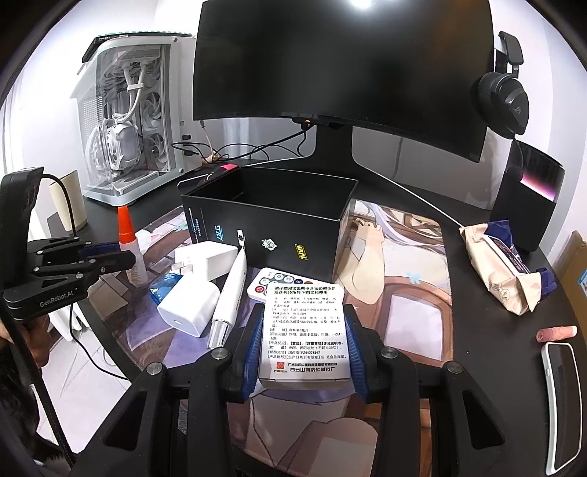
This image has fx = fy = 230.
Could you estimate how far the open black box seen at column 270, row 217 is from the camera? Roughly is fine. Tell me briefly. Approximately 19 centimeters.
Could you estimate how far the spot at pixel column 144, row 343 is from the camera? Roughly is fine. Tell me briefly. Approximately 15 centimeters.
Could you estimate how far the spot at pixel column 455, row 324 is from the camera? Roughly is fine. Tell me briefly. Approximately 18 centimeters.
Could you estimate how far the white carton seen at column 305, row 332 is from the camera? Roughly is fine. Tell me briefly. Approximately 10 centimeters.
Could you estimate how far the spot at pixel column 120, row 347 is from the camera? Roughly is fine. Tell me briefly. Approximately 14 centimeters.
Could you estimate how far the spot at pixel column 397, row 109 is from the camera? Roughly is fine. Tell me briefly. Approximately 28 centimeters.
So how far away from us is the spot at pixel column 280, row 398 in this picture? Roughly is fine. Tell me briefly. About 13 centimeters.
